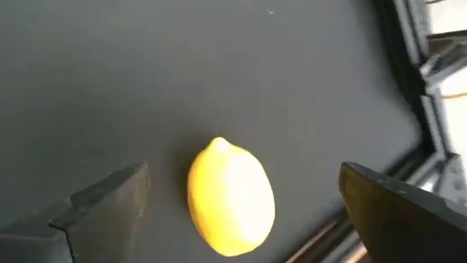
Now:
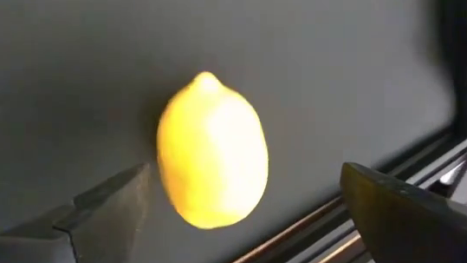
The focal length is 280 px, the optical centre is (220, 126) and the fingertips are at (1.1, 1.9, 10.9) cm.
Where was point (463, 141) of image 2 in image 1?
[434, 154]
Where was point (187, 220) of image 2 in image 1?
[216, 250]
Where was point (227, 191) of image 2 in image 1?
[244, 225]
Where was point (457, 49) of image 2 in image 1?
[408, 85]
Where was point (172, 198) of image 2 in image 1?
[202, 234]
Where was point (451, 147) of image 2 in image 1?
[425, 161]
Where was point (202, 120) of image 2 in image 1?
[220, 173]
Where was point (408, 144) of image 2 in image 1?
[389, 163]
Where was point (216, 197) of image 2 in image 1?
[236, 231]
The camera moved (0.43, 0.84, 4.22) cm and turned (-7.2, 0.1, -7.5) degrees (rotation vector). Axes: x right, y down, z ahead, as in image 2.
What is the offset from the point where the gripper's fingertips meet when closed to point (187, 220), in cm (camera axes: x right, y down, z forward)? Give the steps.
Match in image 1: (216, 250)
Lens distortion: small
Without the rotation = (216, 250) rotated by (7.2, -0.1, 7.5) degrees = (203, 209)
Disparity in x = 203 - 187 = 16 px
Pixels from centre = 203 - 220 = -17 px
Depth = (focal length × move right - pixels from centre × move ahead) / disparity = (280 × 0.43 - (-17) × 4.22) / 16 = (120.4 - (-71.74)) / 16 = 192.14 / 16 = 12.0 cm
Right of the camera = (x - centre x) × depth / focal length = (187 - 220) × 12.0 / 280 = -1.4 cm
Down from the camera = (y - centre y) × depth / focal length = (220 - 126) × 12.0 / 280 = 4.0 cm
From the fingertips = (right, down, depth) - fingertips = (-1.4, 4.0, 12.0) - (1.1, 1.9, 10.9) = (-2.5, 2.1, 1.1) cm
Between the fingers? no
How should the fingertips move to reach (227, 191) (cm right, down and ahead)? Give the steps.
Match in image 1: (244, 225)
Lens distortion: small
Without the rotation = (244, 225) rotated by (7.2, -0.1, 7.5) degrees = (232, 189)
Disparity in x = 232 - 227 = 5 px, too small to triangulate
Depth ≈ 11.5 cm
Right of the camera = (x - centre x) × depth / focal length = (227 - 220) × 11.5 / 280 = 0.3 cm
Down from the camera = (y - centre y) × depth / focal length = (191 - 126) × 11.5 / 280 = 2.7 cm
From the fingertips = (right, down, depth) - fingertips = (0.3, 2.7, 11.5) - (1.1, 1.9, 10.9) = (-0.8, 0.8, 0.6) cm
Between the fingers? yes
